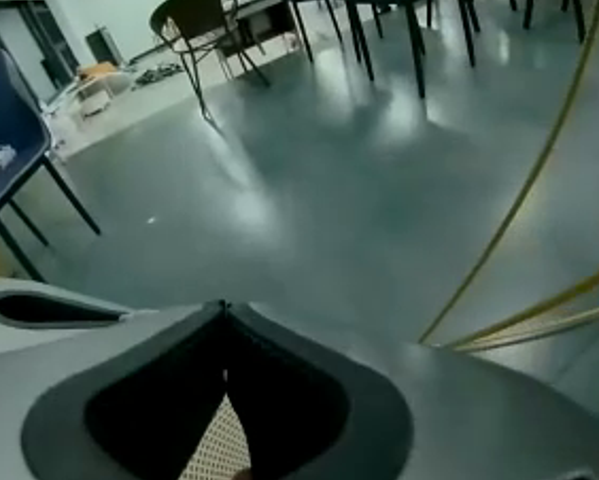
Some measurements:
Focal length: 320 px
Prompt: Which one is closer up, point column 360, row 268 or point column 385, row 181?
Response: point column 360, row 268

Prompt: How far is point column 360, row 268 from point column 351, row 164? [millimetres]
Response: 422

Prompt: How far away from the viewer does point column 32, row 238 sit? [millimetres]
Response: 1325

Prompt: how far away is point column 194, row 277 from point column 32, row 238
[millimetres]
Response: 1098

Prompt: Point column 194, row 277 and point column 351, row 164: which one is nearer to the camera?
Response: point column 194, row 277

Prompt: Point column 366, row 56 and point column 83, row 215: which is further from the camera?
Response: point column 366, row 56

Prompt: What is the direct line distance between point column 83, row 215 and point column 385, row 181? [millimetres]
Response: 1185

